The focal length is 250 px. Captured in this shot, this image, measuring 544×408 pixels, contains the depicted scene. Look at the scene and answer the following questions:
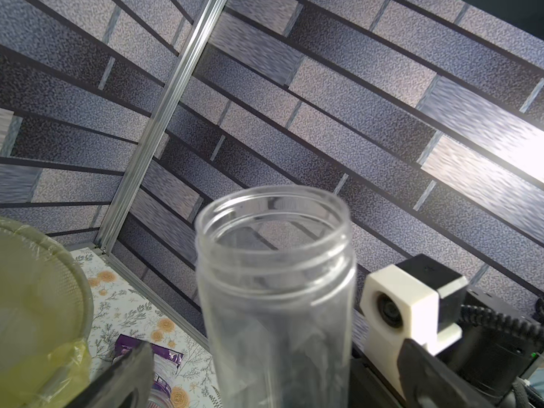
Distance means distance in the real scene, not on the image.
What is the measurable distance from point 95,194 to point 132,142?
6.46 inches

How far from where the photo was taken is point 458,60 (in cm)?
53.4

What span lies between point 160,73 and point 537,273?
968 mm

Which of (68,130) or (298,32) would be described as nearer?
(68,130)

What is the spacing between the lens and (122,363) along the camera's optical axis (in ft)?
0.259

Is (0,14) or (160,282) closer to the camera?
(0,14)

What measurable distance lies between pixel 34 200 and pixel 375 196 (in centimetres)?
76.0

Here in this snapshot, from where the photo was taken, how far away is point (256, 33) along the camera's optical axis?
25.33 inches

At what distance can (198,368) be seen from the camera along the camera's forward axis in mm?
556

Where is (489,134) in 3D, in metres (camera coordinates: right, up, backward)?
(0.457, 0.136, -0.526)

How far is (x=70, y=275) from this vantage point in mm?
249

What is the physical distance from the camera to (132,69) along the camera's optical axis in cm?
58.4

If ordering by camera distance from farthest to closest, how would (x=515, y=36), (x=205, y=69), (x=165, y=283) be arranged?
1. (x=165, y=283)
2. (x=205, y=69)
3. (x=515, y=36)

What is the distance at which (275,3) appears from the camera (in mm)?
630

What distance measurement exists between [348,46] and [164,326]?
2.497 ft

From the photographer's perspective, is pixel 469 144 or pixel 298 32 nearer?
pixel 469 144

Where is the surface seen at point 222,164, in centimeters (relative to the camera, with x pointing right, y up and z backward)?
(-13.3, 10.0, -67.6)

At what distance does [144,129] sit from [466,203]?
81.9 cm

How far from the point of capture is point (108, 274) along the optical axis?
648 mm

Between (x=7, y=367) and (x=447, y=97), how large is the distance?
76.4cm

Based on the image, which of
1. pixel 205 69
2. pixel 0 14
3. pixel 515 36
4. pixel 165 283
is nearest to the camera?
pixel 0 14

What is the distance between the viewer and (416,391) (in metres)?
0.082

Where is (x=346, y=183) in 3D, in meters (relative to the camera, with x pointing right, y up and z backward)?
(0.178, 0.045, -0.597)
